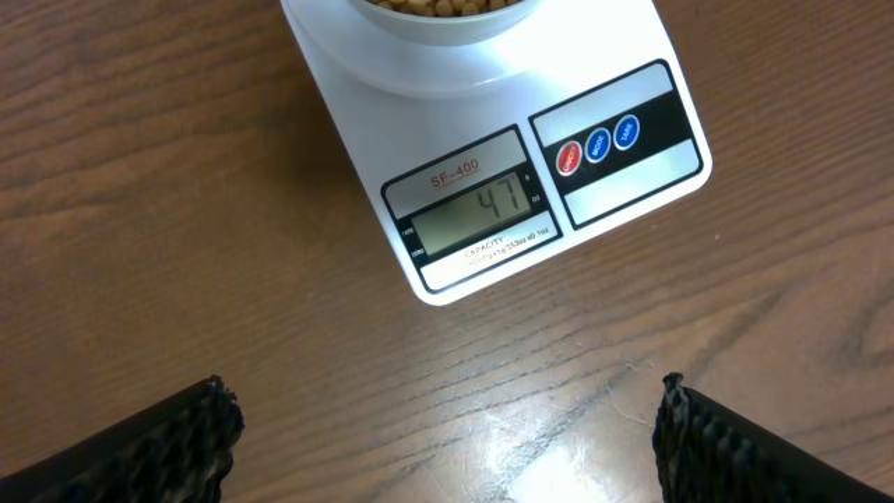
Camera view: the bowl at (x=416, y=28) left or right of the gripper? Reply in plain English.
Answer:
Confirmed: left.
gripper pushed 9 cm where it points... still short of the white scale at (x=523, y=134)?
Answer:
yes
How far forward along the tool axis does the bowl sit relative to the gripper's fingertips? Reply in plain English.
Answer:
The bowl: 10 cm.
In the gripper's frame of reference, is the white scale up or down from the jaws' axis, and how much? Reply in plain English.
Answer:
A correction of 3 cm up.
Should the end effector go left or right so it's aligned with the white scale? Reply in plain English.
Answer:
Hmm, right.
